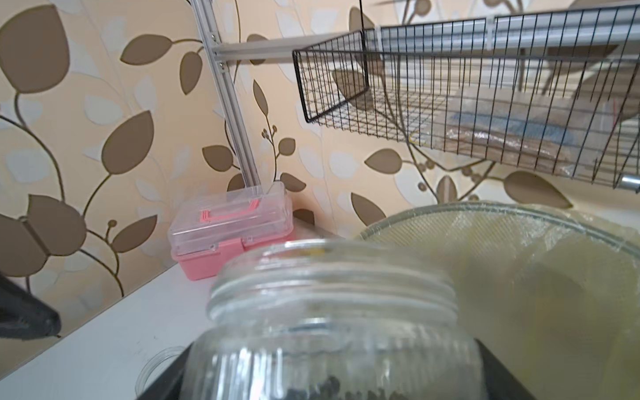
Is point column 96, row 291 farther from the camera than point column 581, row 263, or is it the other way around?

point column 96, row 291

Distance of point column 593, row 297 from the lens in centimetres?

23.9

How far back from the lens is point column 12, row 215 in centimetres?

59.9

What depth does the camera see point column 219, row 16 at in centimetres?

72.3

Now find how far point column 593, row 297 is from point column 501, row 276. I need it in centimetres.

6.9

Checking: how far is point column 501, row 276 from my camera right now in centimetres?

29.0

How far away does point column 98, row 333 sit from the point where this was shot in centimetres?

64.4

